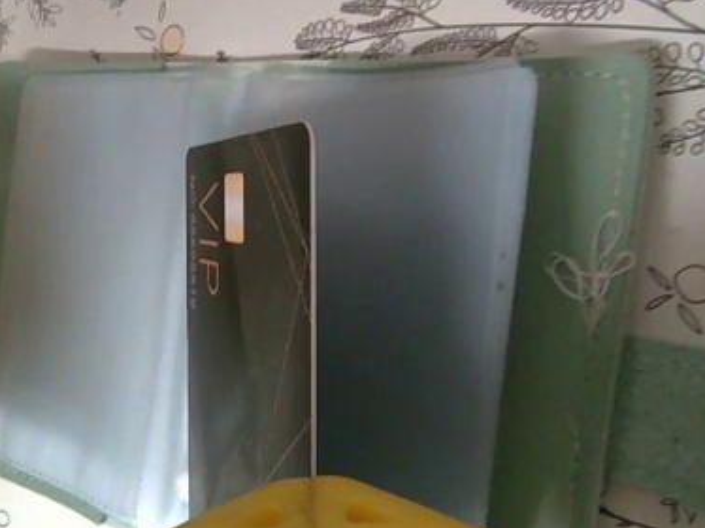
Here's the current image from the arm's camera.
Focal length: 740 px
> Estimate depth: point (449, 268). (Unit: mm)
I'd estimate 121 mm.
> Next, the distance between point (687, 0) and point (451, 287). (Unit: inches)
It comes to 2.2 in.
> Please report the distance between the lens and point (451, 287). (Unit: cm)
Around 12.1 cm.
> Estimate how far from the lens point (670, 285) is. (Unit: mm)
I'd say 111 mm.
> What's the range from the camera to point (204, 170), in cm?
Depth: 12.0 cm.
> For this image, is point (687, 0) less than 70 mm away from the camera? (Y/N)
N.
